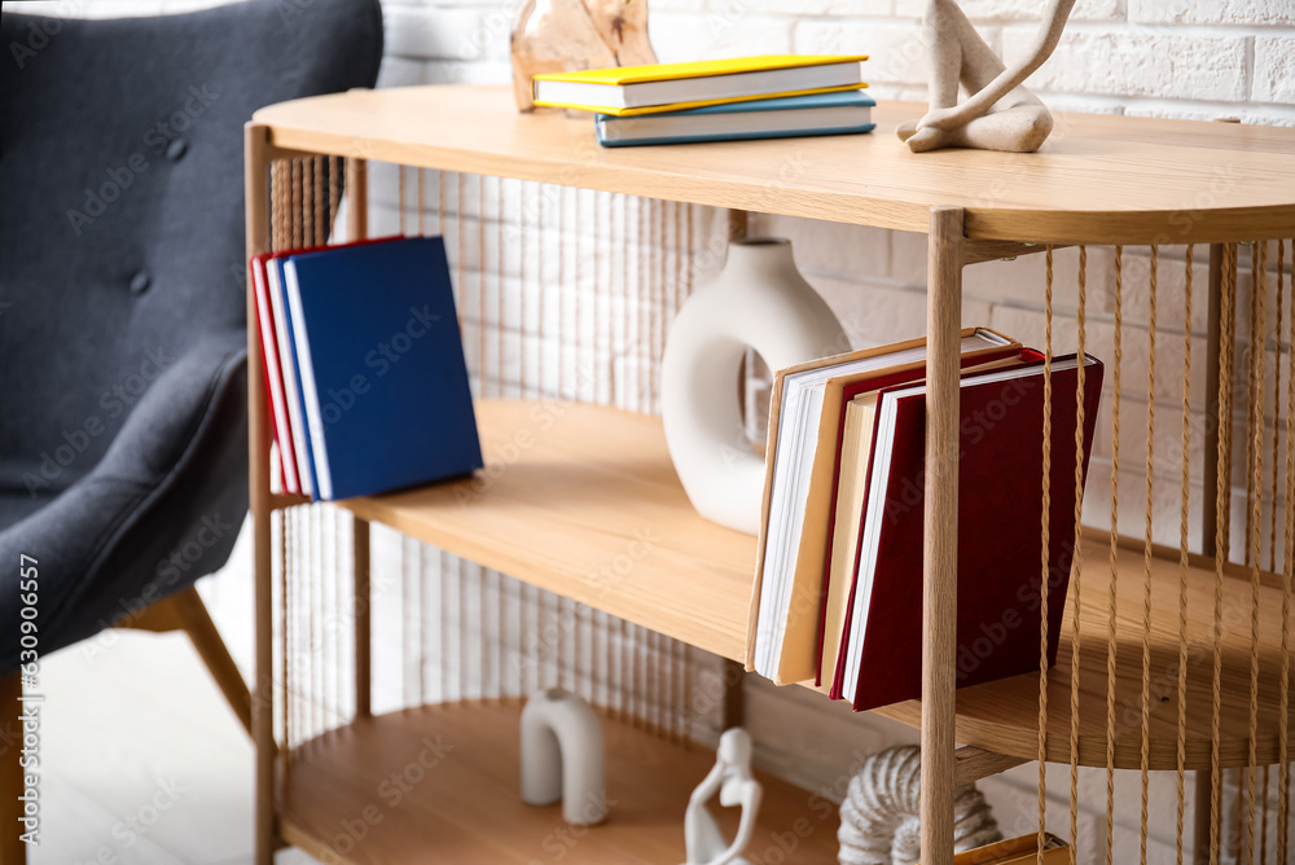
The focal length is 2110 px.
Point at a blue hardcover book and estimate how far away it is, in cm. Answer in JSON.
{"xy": [742, 119], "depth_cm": 141.4}
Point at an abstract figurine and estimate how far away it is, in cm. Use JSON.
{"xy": [563, 756], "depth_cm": 172.7}
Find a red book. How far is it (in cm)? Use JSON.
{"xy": [978, 531], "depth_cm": 124.8}
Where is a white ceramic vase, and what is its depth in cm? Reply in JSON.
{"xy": [715, 369], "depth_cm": 153.4}
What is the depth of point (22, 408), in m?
2.03
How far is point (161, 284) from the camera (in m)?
1.96
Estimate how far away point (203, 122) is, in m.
1.96
